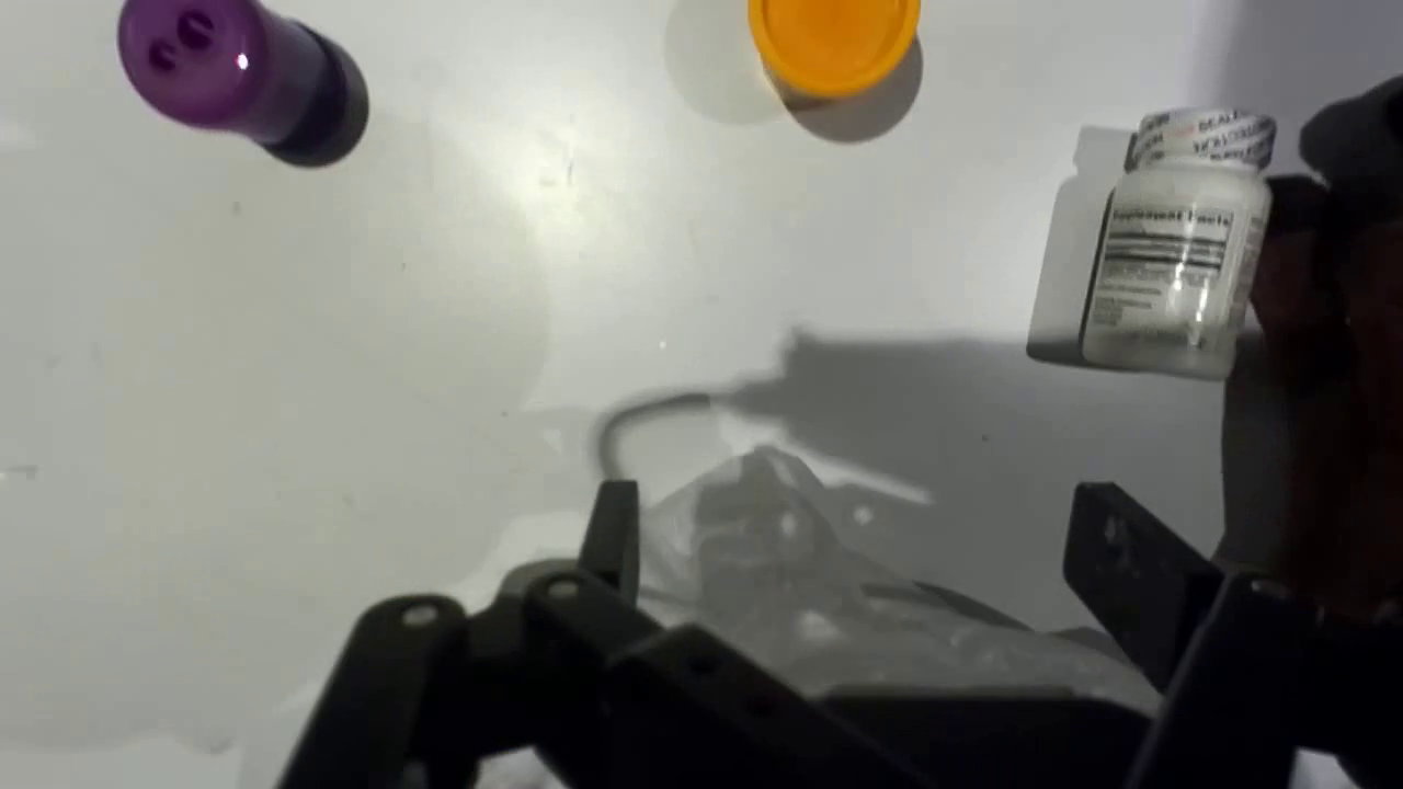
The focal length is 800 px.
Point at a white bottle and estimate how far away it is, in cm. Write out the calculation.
Position in the image: (1190, 201)
Edges: (1154, 371), (1210, 110)
Size in the image = sqrt((1210 - 1154)^2 + (371 - 110)^2) = 267 px
Real size: about 8.3 cm
Distance from the camera = focal length * real size / size in the image = 800 * 8.3 / 267 = 24.9 cm
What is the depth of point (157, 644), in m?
0.328
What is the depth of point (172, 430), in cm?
31.5
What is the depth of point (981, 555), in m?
0.319
